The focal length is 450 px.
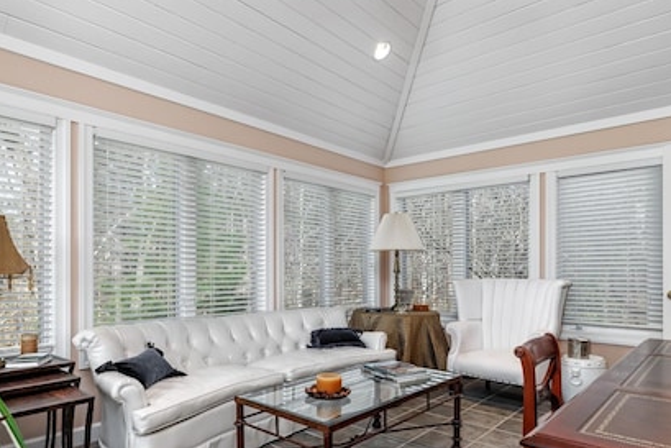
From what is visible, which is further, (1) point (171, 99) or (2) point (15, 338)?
(1) point (171, 99)

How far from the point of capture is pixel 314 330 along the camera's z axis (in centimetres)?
405

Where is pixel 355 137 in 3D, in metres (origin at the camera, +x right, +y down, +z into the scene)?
(0.20, -0.93, 5.16)

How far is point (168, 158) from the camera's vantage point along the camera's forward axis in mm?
3647

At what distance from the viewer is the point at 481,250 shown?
506cm

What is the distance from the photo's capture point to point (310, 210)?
4.94 metres

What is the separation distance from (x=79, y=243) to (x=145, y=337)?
0.78 m

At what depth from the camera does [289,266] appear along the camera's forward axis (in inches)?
182

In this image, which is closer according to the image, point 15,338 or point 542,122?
point 15,338

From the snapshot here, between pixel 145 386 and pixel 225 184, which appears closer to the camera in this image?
pixel 145 386

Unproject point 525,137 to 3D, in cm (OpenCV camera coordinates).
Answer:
(191, -85, 480)

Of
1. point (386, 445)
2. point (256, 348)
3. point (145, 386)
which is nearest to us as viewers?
point (145, 386)

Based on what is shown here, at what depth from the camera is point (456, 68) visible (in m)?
4.44

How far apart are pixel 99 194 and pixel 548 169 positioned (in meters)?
4.06

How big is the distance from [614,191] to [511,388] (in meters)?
2.09

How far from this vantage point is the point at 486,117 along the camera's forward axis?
15.6ft

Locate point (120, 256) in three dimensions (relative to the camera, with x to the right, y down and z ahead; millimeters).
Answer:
(-1598, 253, 3258)

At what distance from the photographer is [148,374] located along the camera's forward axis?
2.52 m

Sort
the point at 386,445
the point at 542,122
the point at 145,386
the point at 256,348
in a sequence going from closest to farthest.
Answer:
the point at 145,386
the point at 386,445
the point at 256,348
the point at 542,122

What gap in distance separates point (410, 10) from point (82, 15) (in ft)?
8.33

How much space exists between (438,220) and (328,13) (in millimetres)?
2644

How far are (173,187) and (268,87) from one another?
1.21 metres

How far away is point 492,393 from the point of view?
4278mm
